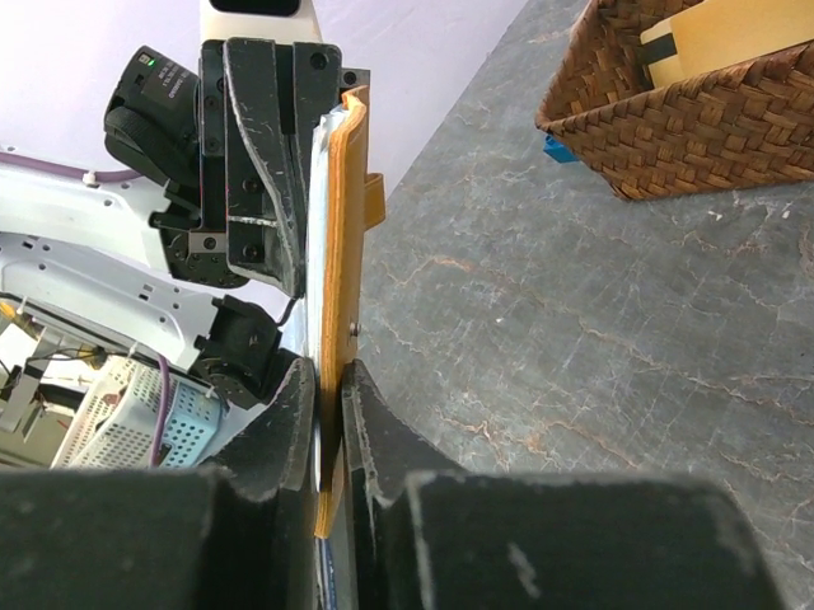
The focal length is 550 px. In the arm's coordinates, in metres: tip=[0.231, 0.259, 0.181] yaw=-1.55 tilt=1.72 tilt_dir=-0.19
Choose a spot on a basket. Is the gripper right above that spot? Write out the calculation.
Basket: pixel (768, 121)
Spot straight below the gripper: (704, 564)
Offset right in the image ≈ 0.129 m
Offset up in the image ≈ 0.114 m
Image right, in the arm's axes = (cos(yaw), sin(yaw)) = (cos(-1.55), sin(-1.55)) = (0.021, -1.000)
Image up, in the arm's axes = (-sin(yaw), cos(yaw)) = (1.000, 0.021)
Move = offset right × image right + offset up × image up = 0.129 × (0.021, -1.000) + 0.114 × (1.000, 0.021) = (0.117, -0.127) m
Target = tip + move = (0.231, 0.259) + (0.117, -0.127) = (0.348, 0.132) m
Distance to move = √(0.117² + (-0.127)²) = 0.173 m
Lined up (within 0.02 m)? 0.173 ≥ 0.02, so no
